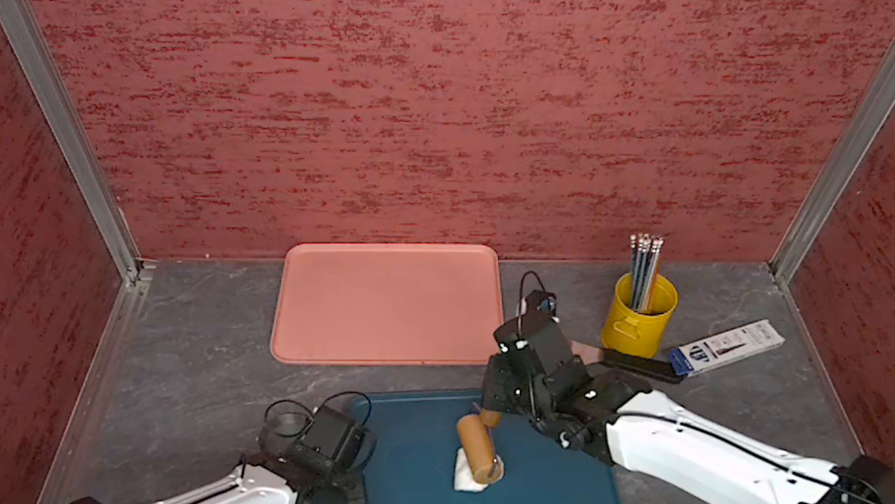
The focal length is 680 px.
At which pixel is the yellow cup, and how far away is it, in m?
(628, 330), 1.042 m
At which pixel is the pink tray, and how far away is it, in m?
(349, 303), 1.176 m
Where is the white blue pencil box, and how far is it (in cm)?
(698, 355), 109.5 cm
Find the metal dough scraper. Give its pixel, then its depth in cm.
(619, 360), 107.8 cm
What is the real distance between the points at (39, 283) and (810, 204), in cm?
122.3
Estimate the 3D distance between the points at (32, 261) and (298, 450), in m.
0.530
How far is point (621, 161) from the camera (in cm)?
110.5
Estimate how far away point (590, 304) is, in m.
1.187
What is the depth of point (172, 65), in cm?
97.4
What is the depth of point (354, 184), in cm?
113.8
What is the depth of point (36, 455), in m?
0.990
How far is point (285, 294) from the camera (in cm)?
117.9
